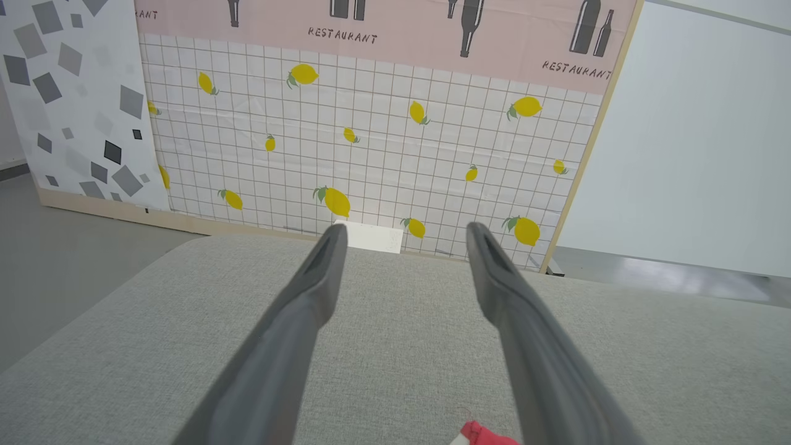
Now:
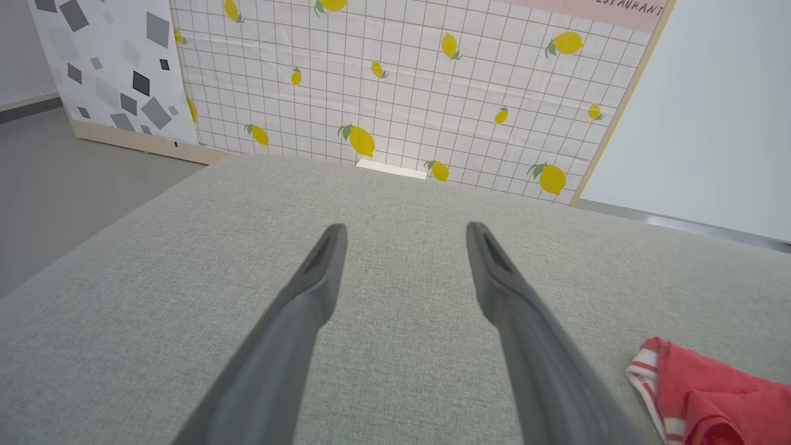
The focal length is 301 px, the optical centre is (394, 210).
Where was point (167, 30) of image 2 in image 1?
[140, 102]
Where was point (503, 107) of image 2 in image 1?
[472, 166]
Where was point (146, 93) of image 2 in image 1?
[117, 161]
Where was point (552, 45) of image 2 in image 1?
[513, 109]
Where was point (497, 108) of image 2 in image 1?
[466, 167]
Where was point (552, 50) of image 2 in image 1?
[513, 114]
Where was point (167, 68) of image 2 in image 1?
[139, 137]
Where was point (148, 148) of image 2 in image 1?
[117, 214]
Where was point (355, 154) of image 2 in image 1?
[330, 215]
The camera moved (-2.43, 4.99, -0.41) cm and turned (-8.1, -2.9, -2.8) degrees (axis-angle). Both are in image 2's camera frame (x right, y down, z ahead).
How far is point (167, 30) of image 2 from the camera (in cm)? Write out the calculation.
Match in image 1: (140, 102)
Lens distortion: too large to triangulate
Depth by eye ≈ 85.0 cm
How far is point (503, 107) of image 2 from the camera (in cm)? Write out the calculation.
Match in image 1: (472, 166)
Lens distortion: small
Without the rotation = (472, 166) rotated by (8.1, 2.9, 2.8) degrees = (494, 125)
Shift in y = 125 − 107 = 18 px
Pixels from centre = 125 − 210 = -85 px
Depth = (focal length × move down − pixels from centre × move ahead) ÷ shift = (301 × 4.99 − (-85) × (-0.41)) ÷ 18 = (1501.99 − 34.85) ÷ 18 = 1467.14 ÷ 18 = 81.5 cm
